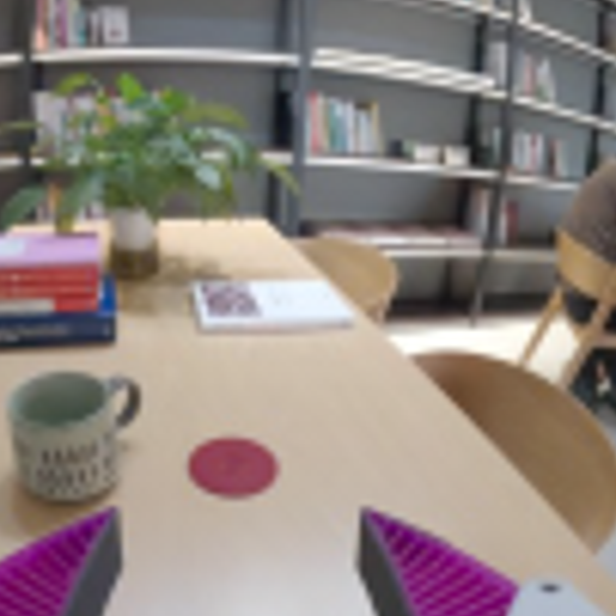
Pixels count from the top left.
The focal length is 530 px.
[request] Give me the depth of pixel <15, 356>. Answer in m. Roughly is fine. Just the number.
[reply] 0.63
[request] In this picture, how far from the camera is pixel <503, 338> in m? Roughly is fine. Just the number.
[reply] 2.69
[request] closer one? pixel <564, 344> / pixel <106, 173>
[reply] pixel <106, 173>
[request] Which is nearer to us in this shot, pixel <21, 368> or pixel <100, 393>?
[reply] pixel <100, 393>
